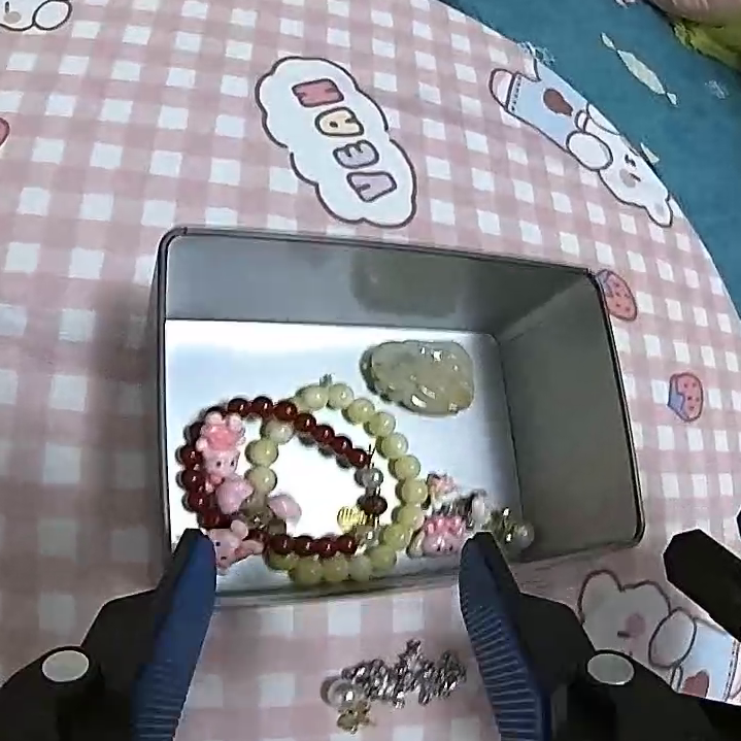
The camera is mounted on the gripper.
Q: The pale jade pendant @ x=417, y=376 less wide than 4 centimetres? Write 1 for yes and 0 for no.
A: 1
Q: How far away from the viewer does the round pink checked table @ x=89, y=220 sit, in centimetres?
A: 21.6
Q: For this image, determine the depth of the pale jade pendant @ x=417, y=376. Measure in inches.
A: 9.1
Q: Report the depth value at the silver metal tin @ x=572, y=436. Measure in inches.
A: 8.4
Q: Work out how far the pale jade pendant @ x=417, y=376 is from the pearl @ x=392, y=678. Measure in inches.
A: 4.3
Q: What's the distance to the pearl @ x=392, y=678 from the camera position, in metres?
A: 0.207
